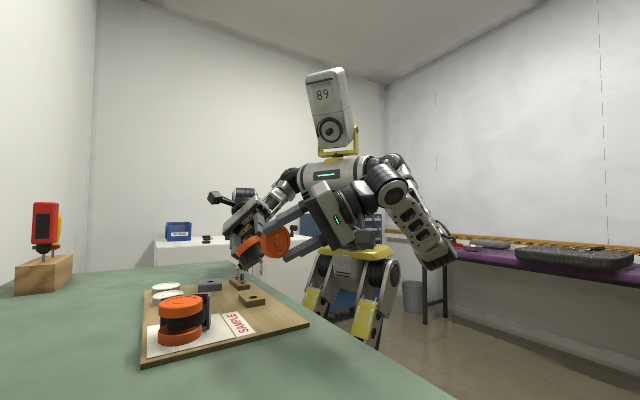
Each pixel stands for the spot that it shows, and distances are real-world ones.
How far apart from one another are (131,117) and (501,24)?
10.174 feet

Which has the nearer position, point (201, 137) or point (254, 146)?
point (201, 137)

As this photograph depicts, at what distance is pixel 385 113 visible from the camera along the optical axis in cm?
343.7

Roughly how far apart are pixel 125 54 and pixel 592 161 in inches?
133.10

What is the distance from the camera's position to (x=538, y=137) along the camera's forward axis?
2.074m

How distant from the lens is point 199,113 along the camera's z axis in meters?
2.275

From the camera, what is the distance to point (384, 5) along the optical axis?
2119 mm

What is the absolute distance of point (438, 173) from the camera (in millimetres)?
2783

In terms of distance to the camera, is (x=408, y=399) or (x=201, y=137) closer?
(x=408, y=399)

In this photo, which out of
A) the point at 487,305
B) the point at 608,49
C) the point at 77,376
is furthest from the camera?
the point at 487,305

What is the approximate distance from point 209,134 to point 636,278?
284.3 centimetres

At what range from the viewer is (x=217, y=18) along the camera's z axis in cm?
226.9

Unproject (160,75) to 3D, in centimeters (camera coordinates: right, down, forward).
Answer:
(-125.5, -97.9, 213.2)

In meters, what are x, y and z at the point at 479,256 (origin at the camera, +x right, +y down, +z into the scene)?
(1.155, 0.409, 1.963)

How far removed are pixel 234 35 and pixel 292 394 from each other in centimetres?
285.0

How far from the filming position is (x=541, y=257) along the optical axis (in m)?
1.583

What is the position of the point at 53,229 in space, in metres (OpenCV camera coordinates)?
(-0.694, 0.077, 0.706)

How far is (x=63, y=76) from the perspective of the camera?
1.269 metres

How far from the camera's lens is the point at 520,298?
85.48 inches

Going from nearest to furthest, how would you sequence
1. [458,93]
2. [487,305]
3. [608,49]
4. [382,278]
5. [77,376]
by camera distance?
1. [77,376]
2. [382,278]
3. [608,49]
4. [487,305]
5. [458,93]

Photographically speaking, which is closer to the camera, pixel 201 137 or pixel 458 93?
pixel 201 137

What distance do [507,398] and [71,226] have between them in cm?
252.7

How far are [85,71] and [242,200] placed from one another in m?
1.802
